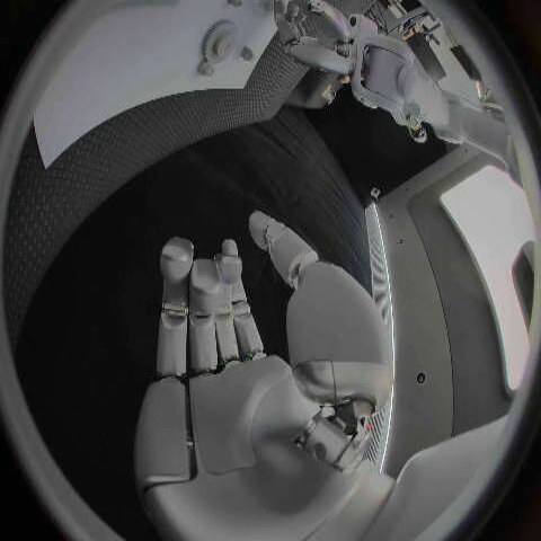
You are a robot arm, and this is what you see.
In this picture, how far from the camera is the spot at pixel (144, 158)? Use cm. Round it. It's about 18 cm away.
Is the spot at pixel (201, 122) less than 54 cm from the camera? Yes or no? yes
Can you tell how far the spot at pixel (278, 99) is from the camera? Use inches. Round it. 19 in.
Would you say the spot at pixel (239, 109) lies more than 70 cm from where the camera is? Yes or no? no
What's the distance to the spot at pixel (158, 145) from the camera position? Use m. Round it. I'd say 0.19 m.
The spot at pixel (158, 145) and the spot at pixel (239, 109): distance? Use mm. ~258 mm
